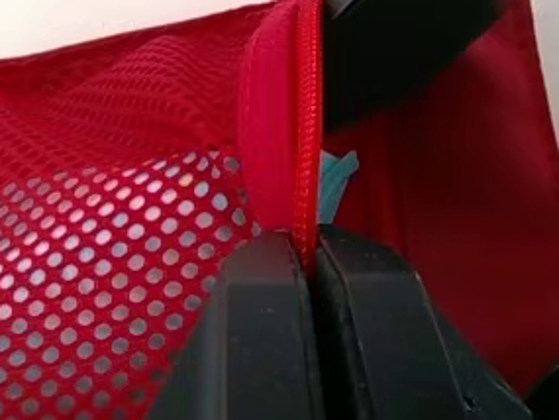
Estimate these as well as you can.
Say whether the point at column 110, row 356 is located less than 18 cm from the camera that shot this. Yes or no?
yes

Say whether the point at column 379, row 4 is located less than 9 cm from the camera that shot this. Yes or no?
no

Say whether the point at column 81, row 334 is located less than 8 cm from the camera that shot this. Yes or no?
no

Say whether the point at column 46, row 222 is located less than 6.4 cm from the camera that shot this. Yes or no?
no

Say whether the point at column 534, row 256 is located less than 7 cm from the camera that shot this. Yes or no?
no

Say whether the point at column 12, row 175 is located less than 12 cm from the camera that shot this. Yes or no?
no

